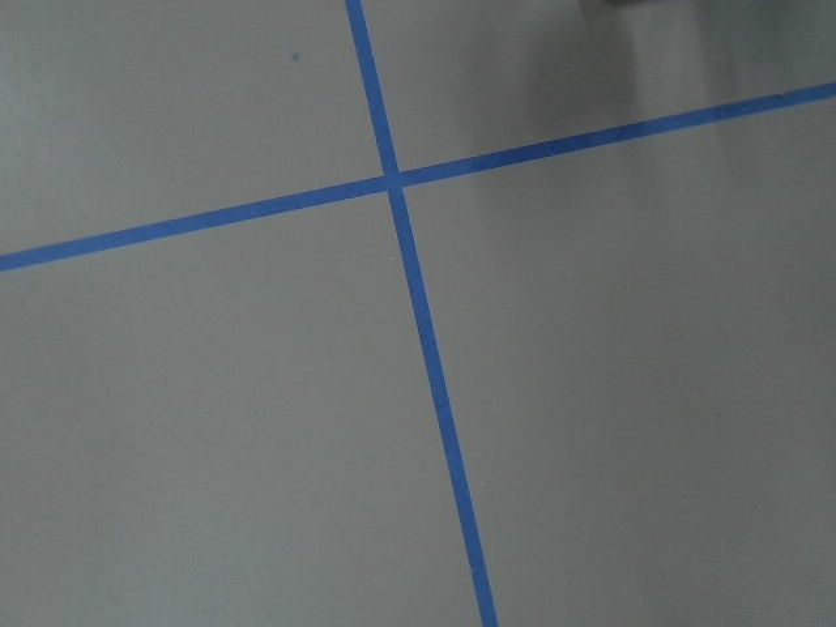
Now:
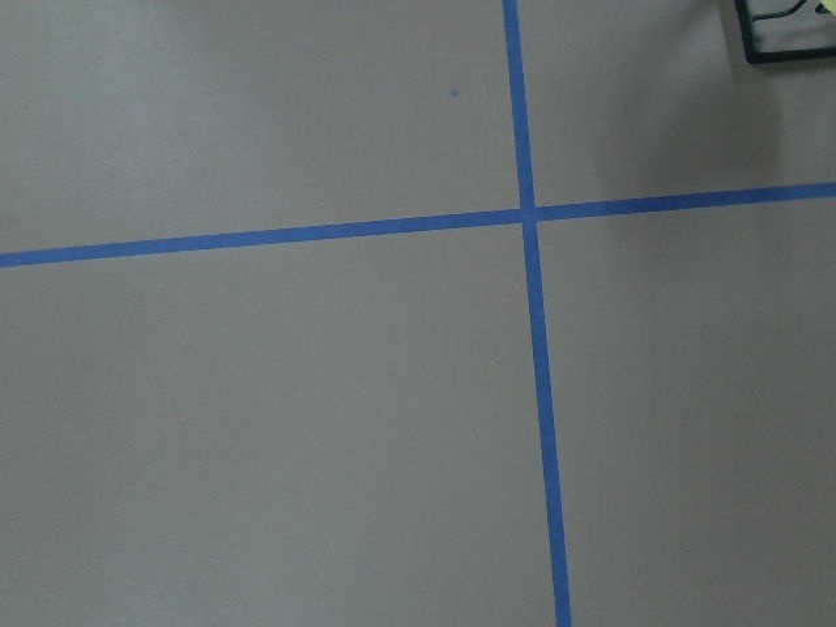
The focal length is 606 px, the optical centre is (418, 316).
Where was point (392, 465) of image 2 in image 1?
[286, 466]
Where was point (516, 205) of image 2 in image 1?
[379, 173]
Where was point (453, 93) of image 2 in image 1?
[294, 56]
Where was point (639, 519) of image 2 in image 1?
[544, 476]
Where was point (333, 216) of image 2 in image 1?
[180, 207]
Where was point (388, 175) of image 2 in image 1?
[235, 155]
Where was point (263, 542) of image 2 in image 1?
[158, 572]
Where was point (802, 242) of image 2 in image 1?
[668, 176]
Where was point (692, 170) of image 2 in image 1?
[554, 115]
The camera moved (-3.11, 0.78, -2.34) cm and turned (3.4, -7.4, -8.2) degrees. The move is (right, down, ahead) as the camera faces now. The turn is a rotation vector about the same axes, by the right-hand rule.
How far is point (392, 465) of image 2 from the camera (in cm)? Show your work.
Same point in image 1: (286, 466)
Lens distortion: small
Without the rotation = (286, 466) rotated by (-3.4, 7.4, 8.2) degrees = (342, 486)
Disparity in x = 342 − 392 = -50 px
Pixels from centre = 342 − 418 = -76 px
Depth = (focal length × move right − pixels from centre × move ahead) ÷ disparity = (606 × (-3.11) − (-76) × (-2.34)) ÷ (-50) = (-1884.66 − 177.84) ÷ (-50) = -2062.5 ÷ (-50) = 41.2 cm
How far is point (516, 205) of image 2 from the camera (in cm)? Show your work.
Same point in image 1: (379, 173)
Lens distortion: small
Without the rotation = (379, 173) rotated by (-3.4, 7.4, 8.2) degrees = (475, 212)
Disparity in x = 475 − 516 = -41 px
Pixels from centre = 475 − 418 = 57 px
Depth = (focal length × move right − pixels from centre × move ahead) ÷ disparity = (606 × (-3.11) − 57 × (-2.34)) ÷ (-41) = (-1884.66 − (-133.38)) ÷ (-41) = -1751.28 ÷ (-41) = 42.7 cm
